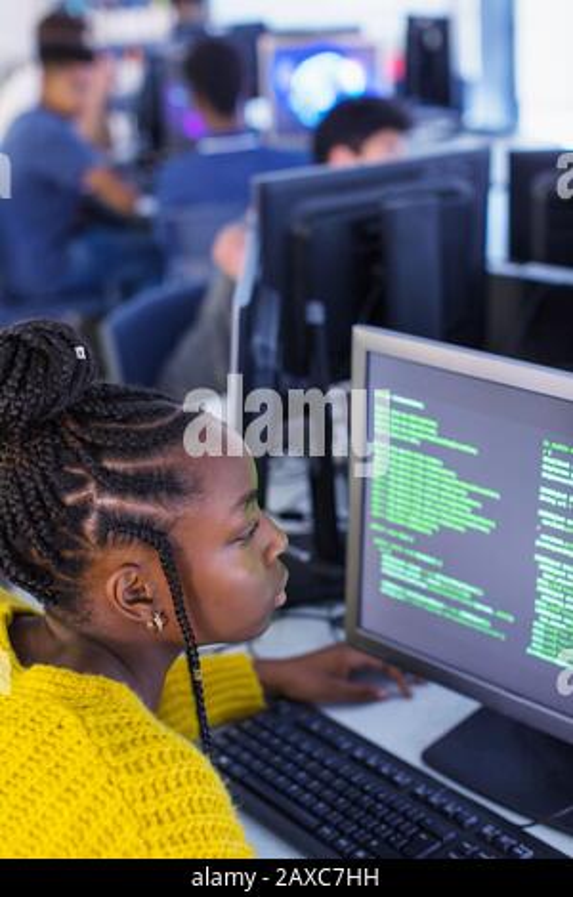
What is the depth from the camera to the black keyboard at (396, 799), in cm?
119.0
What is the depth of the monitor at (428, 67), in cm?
456.2
